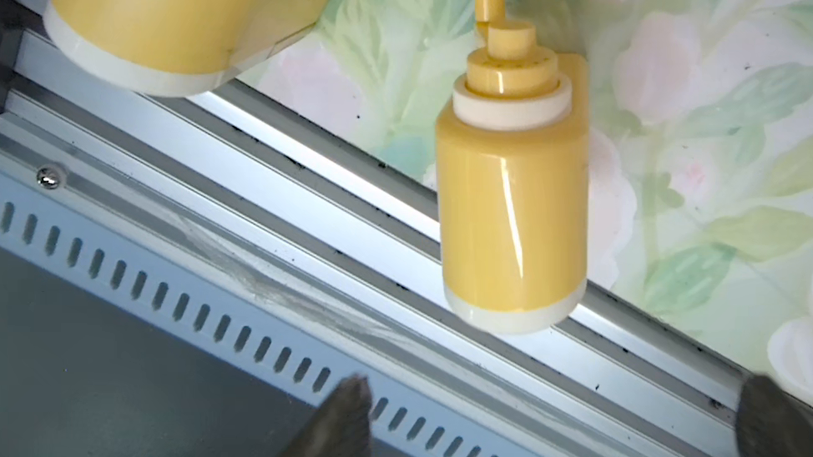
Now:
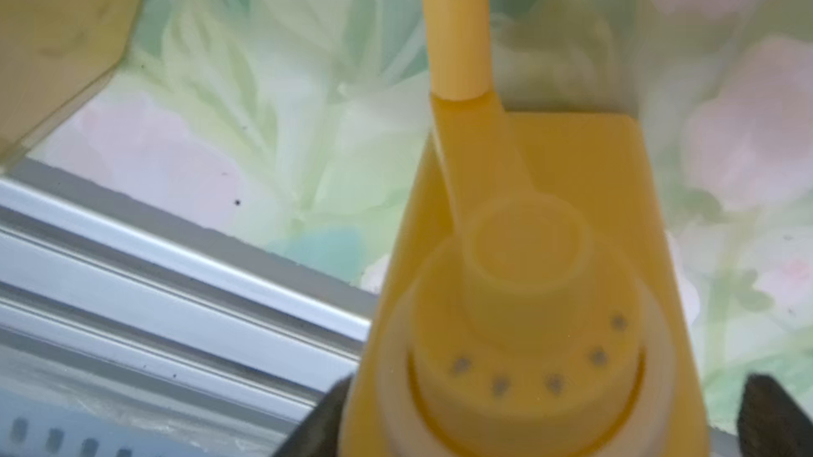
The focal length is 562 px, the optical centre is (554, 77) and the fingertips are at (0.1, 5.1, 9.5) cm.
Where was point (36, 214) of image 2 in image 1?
[235, 122]
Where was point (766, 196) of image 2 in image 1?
[667, 115]
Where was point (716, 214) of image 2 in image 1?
[638, 129]
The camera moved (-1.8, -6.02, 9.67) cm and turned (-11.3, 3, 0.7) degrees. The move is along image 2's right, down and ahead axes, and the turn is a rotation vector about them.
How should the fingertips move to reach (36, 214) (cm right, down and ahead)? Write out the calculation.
Same point in image 1: (235, 122)
Lens distortion: small
Without the rotation = (235, 122) rotated by (11.3, -3, -0.7) degrees = (194, 15)
Disparity in y = 15 − 214 = -199 px
Pixels from centre = 15 − 77 = -62 px
Depth = (focal length × move down − pixels from centre × move ahead) / disparity = (562 × (-6.02) − (-62) × 9.67) / (-199) = (-3383.24 − (-599.54)) / (-199) = -2783.7 / (-199) = 14.0 cm
Right of the camera ≈ -12.9 cm
Down from the camera ≈ 3.2 cm
From the fingertips = (right, down, depth) − fingertips = (-12.9, 3.2, 14.0) − (0.1, 5.1, 9.5) = (-13.0, -1.9, 4.5) cm
Between the fingers? no
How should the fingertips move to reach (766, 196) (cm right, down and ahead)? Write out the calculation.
Same point in image 1: (667, 115)
Lens distortion: small
Without the rotation = (667, 115) rotated by (11.3, -3, -0.7) degrees = (637, 3)
Disparity in y = 3 − 196 = -193 px
Pixels from centre = 3 − 77 = -74 px
Depth = (focal length × move down − pixels from centre × move ahead) / disparity = (562 × (-6.02) − (-74) × 9.67) / (-193) = (-3383.24 − (-715.58)) / (-193) = -2667.66 / (-193) = 13.8 cm
Right of the camera ≈ 5.2 cm
Down from the camera ≈ 2.7 cm
From the fingertips = (right, down, depth) − fingertips = (5.2, 2.7, 13.8) − (0.1, 5.1, 9.5) = (5.1, -2.4, 4.3) cm
Between the fingers? no
